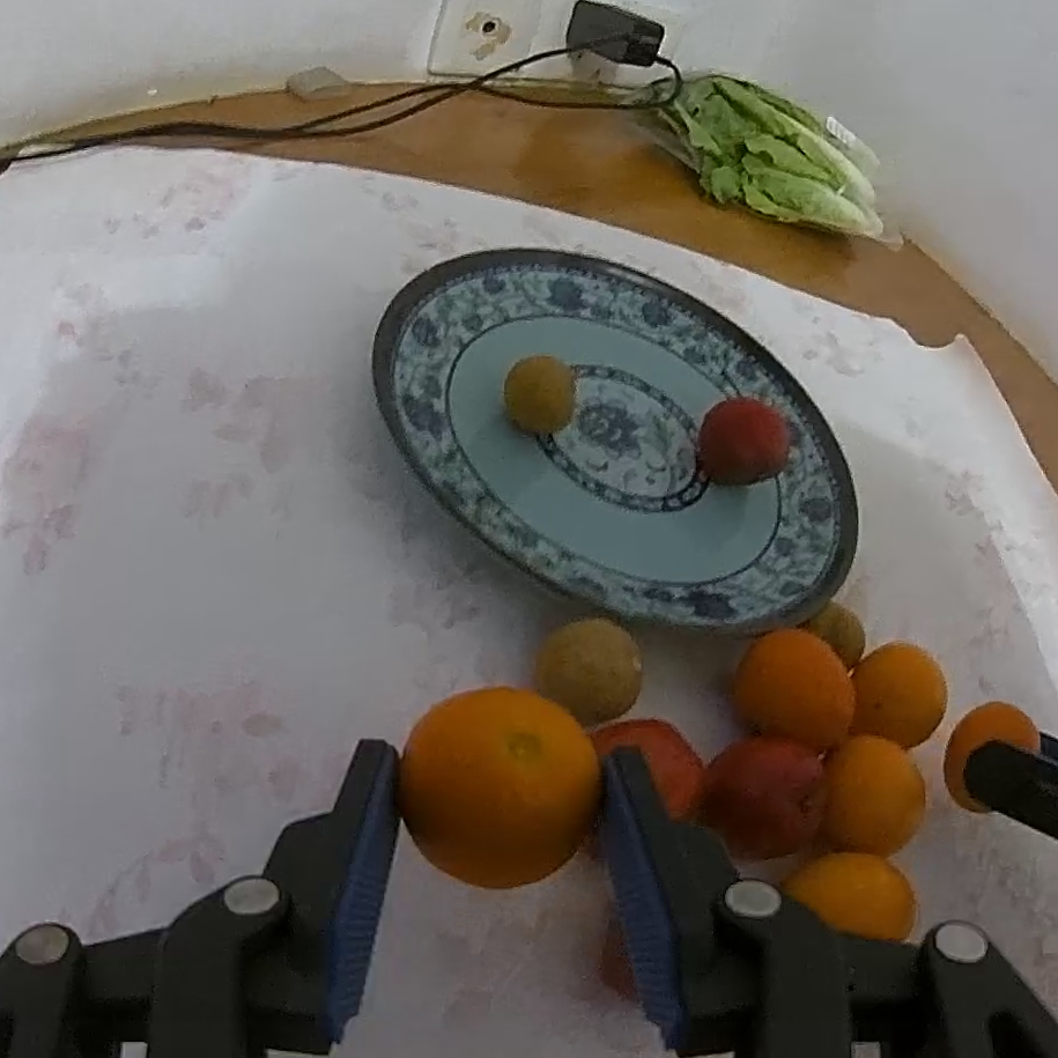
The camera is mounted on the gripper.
Viewing this photo on a small screen that starts at the top and scrolls down, which of the orange near (500, 774) or the small brownish-green fruit near (538, 387) comes into view last?
=> the orange
If a sensor reports each object's distance from the lens in meters, which reading would be lower, the bagged lettuce or the orange near (500, 774)?
=> the orange
In 'the bagged lettuce is ___ the camera than the orange near (500, 774)', which phrase, farther from or closer to, would make the sentence wrong?
=> closer to
To keep the bagged lettuce in view, which half of the photo should you cover, the left or right?
=> left
Which image half, left or right, should the arm drop a lid in so it shares a side with the bagged lettuce?
=> right
